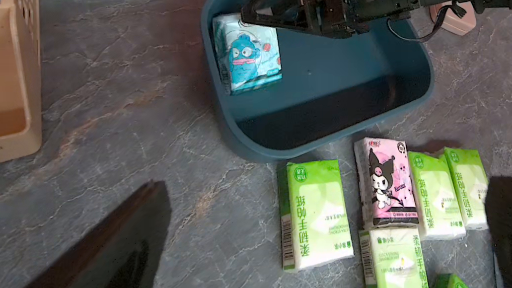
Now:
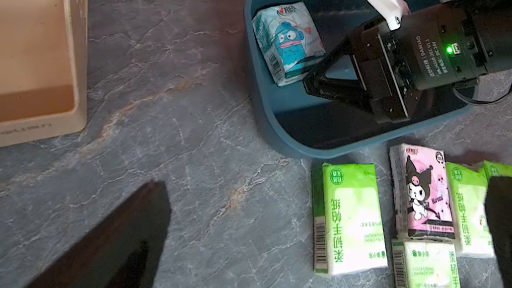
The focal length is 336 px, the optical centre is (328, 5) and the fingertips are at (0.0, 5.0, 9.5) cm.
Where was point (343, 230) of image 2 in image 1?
[308, 225]
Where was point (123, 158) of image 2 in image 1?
[82, 176]
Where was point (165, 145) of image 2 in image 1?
[126, 159]
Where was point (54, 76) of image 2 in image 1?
[4, 100]
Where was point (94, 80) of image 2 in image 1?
[48, 101]
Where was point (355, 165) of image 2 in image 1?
[319, 161]
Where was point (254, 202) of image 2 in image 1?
[220, 208]
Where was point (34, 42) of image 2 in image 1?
out of view
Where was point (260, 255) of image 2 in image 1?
[228, 259]
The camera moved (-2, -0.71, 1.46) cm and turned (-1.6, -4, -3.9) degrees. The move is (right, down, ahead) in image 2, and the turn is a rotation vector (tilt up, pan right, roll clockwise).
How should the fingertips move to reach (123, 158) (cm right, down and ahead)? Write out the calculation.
Match in image 1: (82, 176)
Lens distortion: small
With the camera's turn undone = (82, 176) rotated by (1.6, 4, 3.9) degrees = (109, 141)
Shift in y = 141 - 158 = -17 px
Pixels from centre = 141 - 5 = 136 px
Depth = (focal length * move down - pixels from centre * move ahead) / shift = (336 * (-0.71) - 136 * 1.46) / (-17) = (-238.56 - 198.56) / (-17) = -437.12 / (-17) = 25.7 cm
Right of the camera ~ -15.7 cm
Down from the camera ~ 11.0 cm
Offset = (right, down, depth) - fingertips = (-15.7, 11.0, 25.7) - (0.0, 5.0, 9.5) = (-15.7, 6.0, 16.2) cm
Between the fingers? no
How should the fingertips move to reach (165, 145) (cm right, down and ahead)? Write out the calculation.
Match in image 1: (126, 159)
Lens distortion: small
With the camera's turn undone = (126, 159) rotated by (1.6, 4, 3.9) degrees = (150, 130)
Shift in x = 150 - 165 = -15 px
Pixels from centre = 150 - 328 = -178 px
Depth = (focal length * move right - pixels from centre * move ahead) / shift = (336 * (-2) - (-178) * 1.46) / (-15) = (-672 - (-259.88)) / (-15) = -412.12 / (-15) = 27.5 cm
Right of the camera ~ -13.4 cm
Down from the camera ~ 10.7 cm
Offset = (right, down, depth) - fingertips = (-13.4, 10.7, 27.5) - (0.0, 5.0, 9.5) = (-13.4, 5.7, 18.0) cm
Between the fingers? no
